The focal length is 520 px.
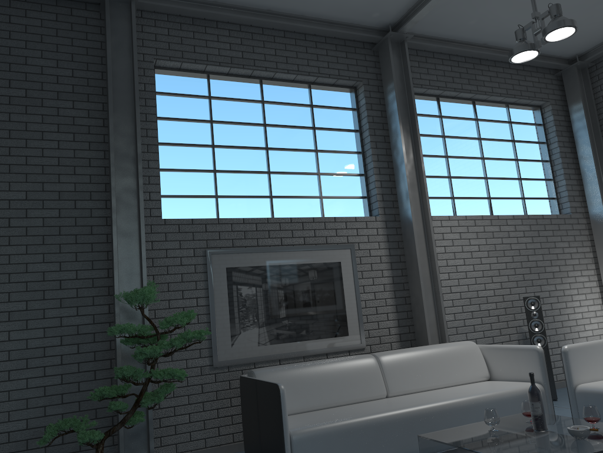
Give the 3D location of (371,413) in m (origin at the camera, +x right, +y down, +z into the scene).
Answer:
(0.46, 1.24, 3.46)

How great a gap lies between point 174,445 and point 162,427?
165 mm

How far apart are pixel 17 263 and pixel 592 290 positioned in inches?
245

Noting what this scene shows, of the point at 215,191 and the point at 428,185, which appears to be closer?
the point at 215,191

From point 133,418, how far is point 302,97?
3.58 metres

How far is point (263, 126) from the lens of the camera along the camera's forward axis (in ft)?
17.4

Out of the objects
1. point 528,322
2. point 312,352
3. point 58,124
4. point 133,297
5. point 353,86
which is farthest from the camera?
point 353,86

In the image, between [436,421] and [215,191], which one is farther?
[215,191]

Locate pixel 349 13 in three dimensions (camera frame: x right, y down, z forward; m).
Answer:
(0.48, -2.14, 5.25)

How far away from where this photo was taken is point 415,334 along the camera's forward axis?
5160 millimetres

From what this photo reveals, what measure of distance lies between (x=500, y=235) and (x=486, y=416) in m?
3.35

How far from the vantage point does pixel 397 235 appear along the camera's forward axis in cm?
543

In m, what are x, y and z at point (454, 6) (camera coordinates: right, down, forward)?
(1.55, -2.23, 5.30)

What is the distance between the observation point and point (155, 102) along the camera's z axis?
4.69 m

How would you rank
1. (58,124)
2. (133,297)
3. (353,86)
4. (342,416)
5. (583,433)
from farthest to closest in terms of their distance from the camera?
(353,86)
(58,124)
(342,416)
(133,297)
(583,433)

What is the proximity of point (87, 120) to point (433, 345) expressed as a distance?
354 centimetres

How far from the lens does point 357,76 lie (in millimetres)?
5634

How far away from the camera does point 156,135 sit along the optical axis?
15.2ft

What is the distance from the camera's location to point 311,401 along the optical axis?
3854 millimetres

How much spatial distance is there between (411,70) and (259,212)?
97.7 inches

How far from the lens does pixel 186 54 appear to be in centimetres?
490

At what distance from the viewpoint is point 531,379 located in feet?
9.76

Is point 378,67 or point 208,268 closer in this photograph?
point 208,268
